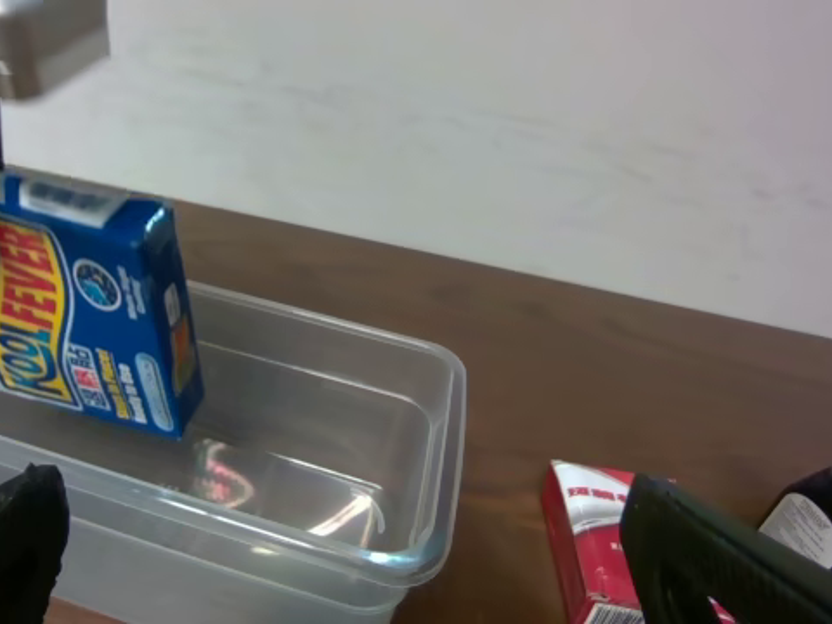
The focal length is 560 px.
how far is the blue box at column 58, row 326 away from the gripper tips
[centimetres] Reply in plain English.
The separation between the fingertips and the blue box measures 17.1 centimeters.
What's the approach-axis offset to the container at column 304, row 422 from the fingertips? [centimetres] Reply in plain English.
Only counting the approach direction, the container at column 304, row 422 is forward of the fingertip plane by 21.2 centimeters.
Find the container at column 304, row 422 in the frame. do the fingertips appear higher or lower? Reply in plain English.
In the frame, the fingertips appear lower than the container at column 304, row 422.
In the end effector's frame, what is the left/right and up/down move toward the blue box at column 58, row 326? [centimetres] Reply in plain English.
Aligning the claw with the blue box at column 58, row 326 in the gripper's frame takes 11.3 centimeters left and 2.7 centimeters down.
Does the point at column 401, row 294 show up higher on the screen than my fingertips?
Yes.
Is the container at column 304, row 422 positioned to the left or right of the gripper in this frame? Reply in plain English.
The lateral correction needed for the container at column 304, row 422 is to the left.
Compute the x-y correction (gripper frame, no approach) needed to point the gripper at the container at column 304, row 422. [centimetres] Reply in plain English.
To center the container at column 304, row 422 on the tool axis, the gripper moves 2.5 centimeters left and 13.4 centimeters down.
